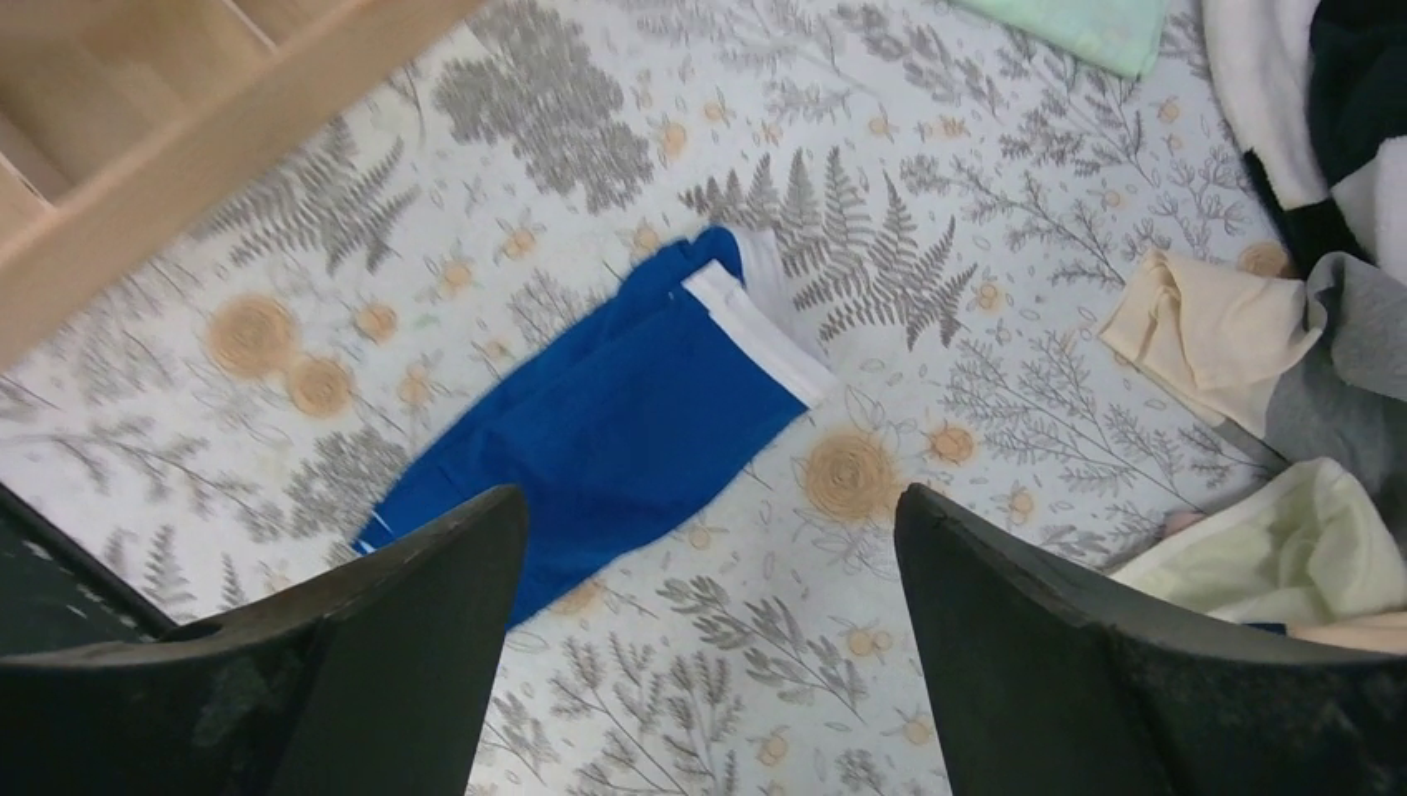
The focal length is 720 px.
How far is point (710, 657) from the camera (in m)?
0.327
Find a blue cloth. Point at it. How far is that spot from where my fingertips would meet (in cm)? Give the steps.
Where the fingertips would meet: at (706, 494), depth ≈ 14.9 cm
Blue cloth: at (628, 422), depth ≈ 31.8 cm
Forward = object depth − fingertip depth = 31.8 − 14.9 = 16.9 cm
Right of the fingertips ≈ -3.6 cm
Down from the fingertips ≈ -1.1 cm
Total distance = √(forward² + right² + down²) = √(16.9² + (-3.6)² + (-1.1)²) = 17.3 cm
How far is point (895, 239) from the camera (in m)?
0.372
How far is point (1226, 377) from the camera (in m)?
0.363
